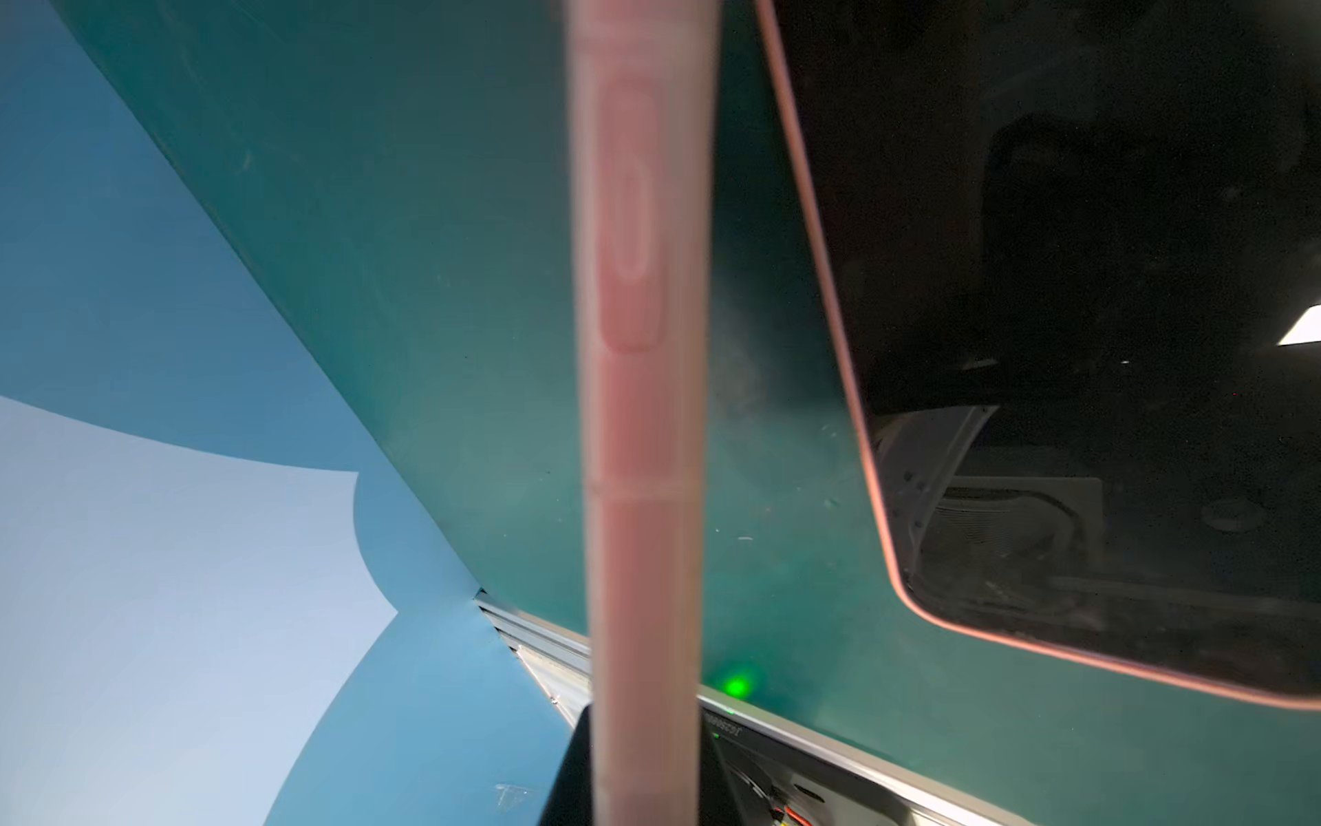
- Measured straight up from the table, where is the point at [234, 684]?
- Its height is 0.163 m.
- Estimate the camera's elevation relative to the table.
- It's 0.097 m up.
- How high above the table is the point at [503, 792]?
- It's 0.098 m up.
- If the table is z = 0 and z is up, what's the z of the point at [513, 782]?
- It's 0.086 m up.
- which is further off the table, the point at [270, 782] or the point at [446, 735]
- It's the point at [270, 782].
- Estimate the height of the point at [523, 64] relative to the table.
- It's 0.000 m up.
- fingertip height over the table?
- The tips are 0.070 m up.
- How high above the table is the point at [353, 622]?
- It's 0.091 m up.
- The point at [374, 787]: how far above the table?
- It's 0.157 m up.
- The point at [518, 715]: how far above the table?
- It's 0.045 m up.
